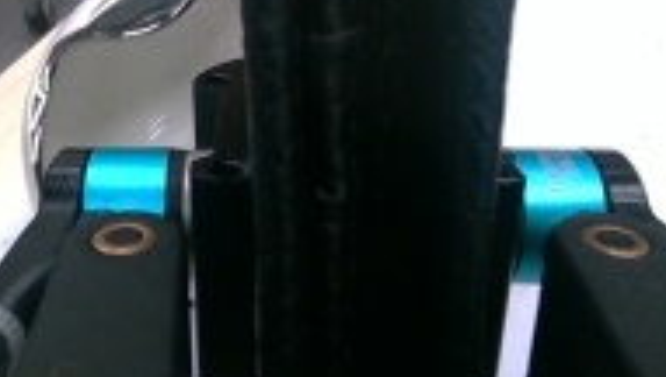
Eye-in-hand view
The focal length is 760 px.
Give me the direct distance from the spot at (x=92, y=64) to the spot at (x=549, y=130). Use centimetres. Round it. Don't use digits. Answer: Eighteen centimetres.
How far does the camera sit from the spot at (x=92, y=64)? Use centimetres. Round it. Don't use digits. Answer: Twenty-three centimetres.
How far is the spot at (x=109, y=260) from where the picture was taken? Use centimetres. Round it. Don't use digits. Answer: Seven centimetres.
What's the 3D distance the spot at (x=524, y=68) to the spot at (x=165, y=221)? Use centimetres. Round it. Don't use digits. Answer: Twenty-eight centimetres.
